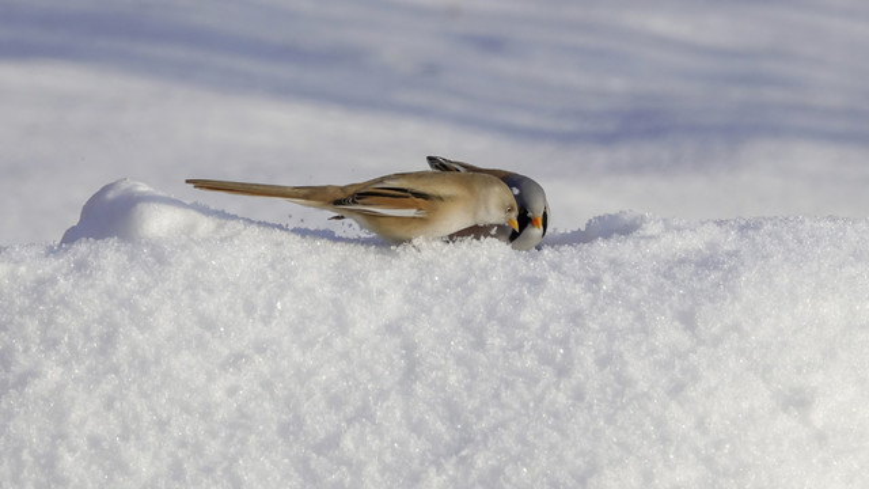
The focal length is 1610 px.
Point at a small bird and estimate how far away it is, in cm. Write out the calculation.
Position in the image: (401, 201)
Opposite edges: (189, 182), (515, 207)
Size in the image = √((515 - 189)² + (207 - 182)²) = 327 px
True size ≈ 15.5 cm
Depth = focal length · true size / size in the image = 1610 · 15.5 / 327 = 76.3 cm
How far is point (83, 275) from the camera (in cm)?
70.8
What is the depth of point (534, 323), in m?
0.701
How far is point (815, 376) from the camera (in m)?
0.692
